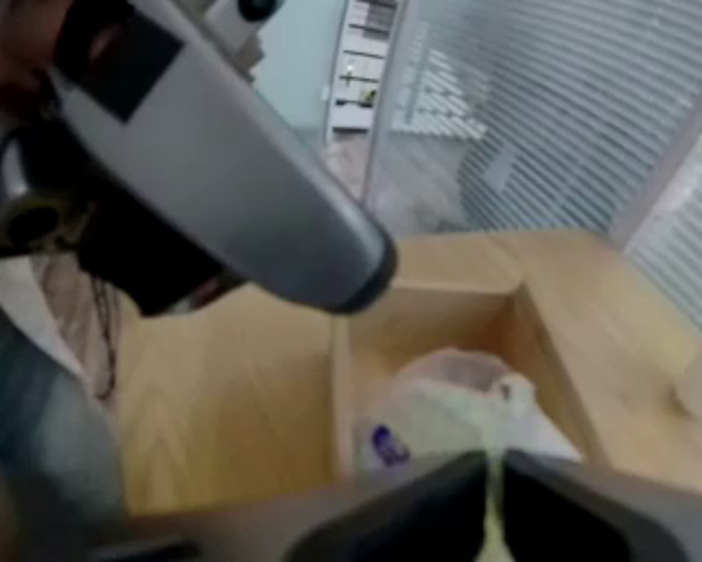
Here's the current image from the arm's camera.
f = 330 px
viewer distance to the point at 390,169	1247 millimeters
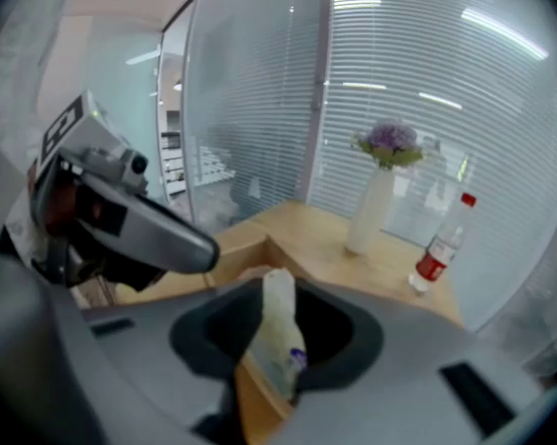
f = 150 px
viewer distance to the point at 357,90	352 millimeters
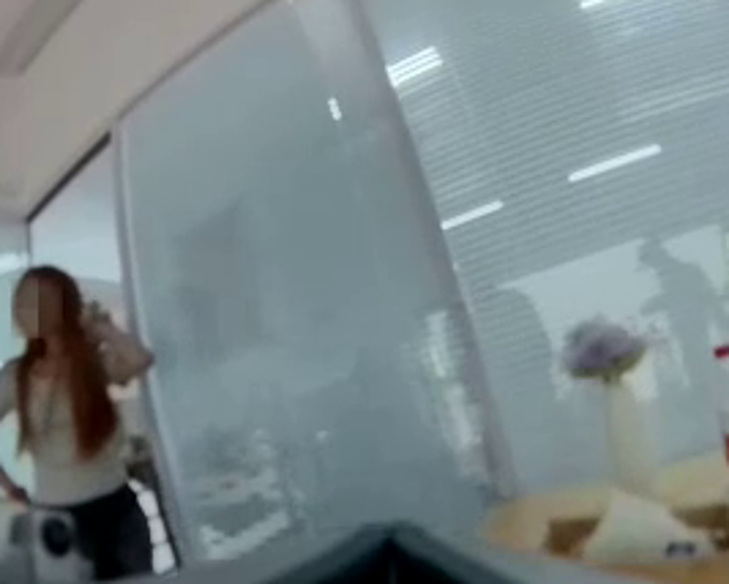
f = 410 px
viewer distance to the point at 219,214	1244 millimeters
